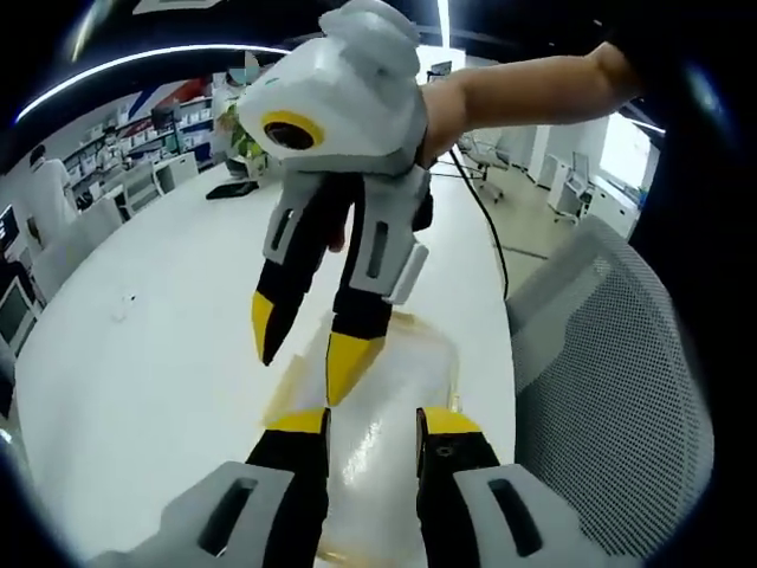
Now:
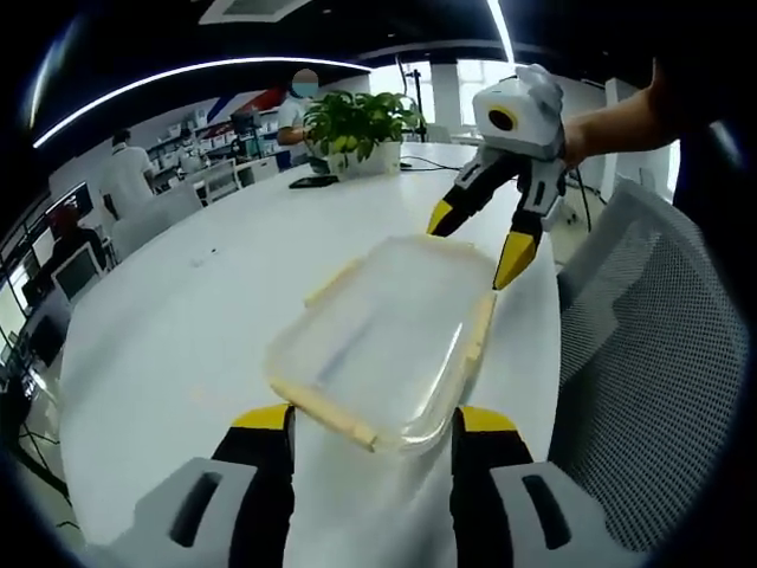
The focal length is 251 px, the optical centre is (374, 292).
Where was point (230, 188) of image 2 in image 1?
[150, 191]
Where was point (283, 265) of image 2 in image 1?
[210, 320]
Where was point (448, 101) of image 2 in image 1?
hidden
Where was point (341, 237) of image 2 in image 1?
hidden
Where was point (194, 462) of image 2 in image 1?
on the gripper
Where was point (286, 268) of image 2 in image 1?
[214, 323]
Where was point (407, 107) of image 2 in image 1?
hidden
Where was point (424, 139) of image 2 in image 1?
hidden
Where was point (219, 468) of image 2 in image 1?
on the gripper
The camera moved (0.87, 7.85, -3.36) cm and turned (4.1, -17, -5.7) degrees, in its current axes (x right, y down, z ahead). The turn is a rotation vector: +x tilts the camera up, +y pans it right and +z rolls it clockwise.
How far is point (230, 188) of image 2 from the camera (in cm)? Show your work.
Same point in image 1: (150, 191)
Lens distortion: too large to triangulate
Depth: about 257.8 cm
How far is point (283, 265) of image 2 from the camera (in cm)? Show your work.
Same point in image 1: (210, 320)
Lens distortion: too large to triangulate
Depth: about 34.8 cm
